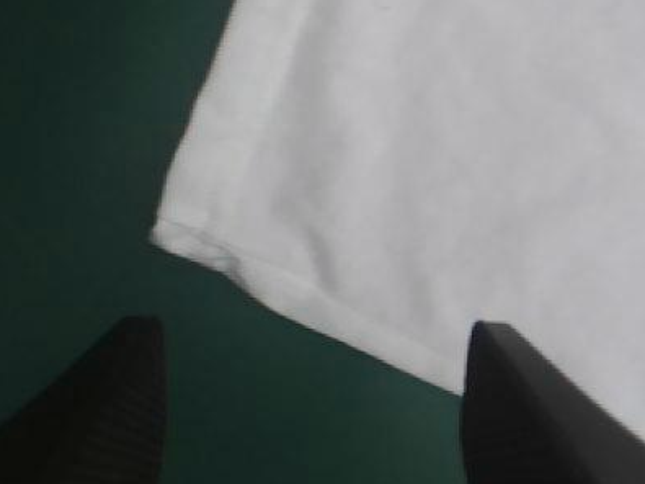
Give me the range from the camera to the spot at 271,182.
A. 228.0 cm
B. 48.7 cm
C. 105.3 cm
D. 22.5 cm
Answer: D
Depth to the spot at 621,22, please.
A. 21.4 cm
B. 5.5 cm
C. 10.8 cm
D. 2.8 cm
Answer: A
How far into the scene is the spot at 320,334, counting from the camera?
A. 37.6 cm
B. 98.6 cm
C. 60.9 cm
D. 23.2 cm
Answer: D
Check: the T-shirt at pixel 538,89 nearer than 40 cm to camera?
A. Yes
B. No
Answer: A
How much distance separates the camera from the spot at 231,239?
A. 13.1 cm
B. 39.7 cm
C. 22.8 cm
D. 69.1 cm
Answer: C
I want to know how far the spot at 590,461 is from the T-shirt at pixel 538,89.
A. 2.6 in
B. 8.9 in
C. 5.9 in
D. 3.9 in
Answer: C
